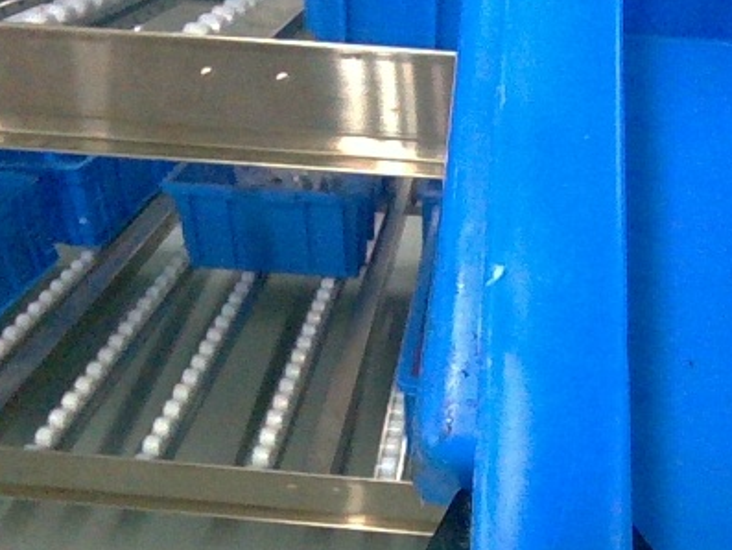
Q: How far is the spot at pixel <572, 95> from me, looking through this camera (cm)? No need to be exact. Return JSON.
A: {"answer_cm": 9}
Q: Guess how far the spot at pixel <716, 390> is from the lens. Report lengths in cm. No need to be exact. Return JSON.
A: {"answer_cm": 22}
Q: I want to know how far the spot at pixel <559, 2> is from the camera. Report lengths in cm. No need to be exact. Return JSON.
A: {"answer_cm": 9}
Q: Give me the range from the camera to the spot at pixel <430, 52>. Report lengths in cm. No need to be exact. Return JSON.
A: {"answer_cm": 45}
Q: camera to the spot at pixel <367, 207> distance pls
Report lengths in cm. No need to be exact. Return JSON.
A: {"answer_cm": 128}
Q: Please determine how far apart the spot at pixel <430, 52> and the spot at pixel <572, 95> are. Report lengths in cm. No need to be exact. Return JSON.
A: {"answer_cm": 38}
